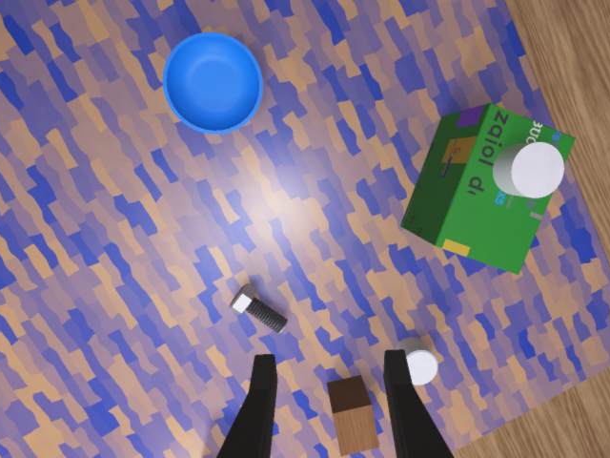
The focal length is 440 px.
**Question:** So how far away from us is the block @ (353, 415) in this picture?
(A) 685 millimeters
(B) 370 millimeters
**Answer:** B

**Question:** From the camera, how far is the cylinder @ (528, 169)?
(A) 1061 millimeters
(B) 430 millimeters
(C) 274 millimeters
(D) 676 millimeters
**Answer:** C

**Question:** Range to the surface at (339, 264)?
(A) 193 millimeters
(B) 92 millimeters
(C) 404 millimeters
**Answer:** C

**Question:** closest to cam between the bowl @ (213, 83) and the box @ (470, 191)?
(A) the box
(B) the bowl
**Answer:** A

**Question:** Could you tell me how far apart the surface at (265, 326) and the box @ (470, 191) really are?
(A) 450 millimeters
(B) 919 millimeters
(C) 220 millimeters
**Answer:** C

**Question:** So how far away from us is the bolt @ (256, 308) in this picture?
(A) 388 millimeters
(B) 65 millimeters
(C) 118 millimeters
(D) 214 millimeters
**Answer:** A

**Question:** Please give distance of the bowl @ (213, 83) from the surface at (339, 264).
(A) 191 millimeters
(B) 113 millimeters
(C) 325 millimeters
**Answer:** A

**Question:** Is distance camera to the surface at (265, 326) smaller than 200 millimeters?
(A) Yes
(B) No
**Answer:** B

